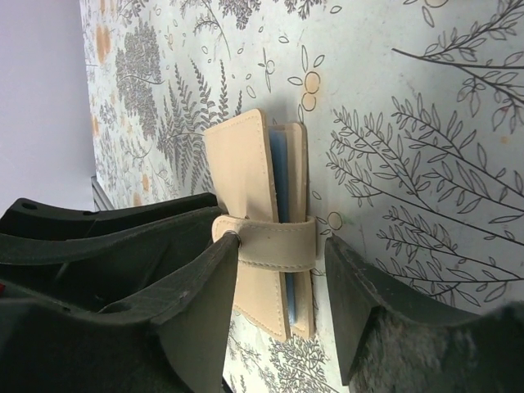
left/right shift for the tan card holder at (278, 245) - Left by 1mm
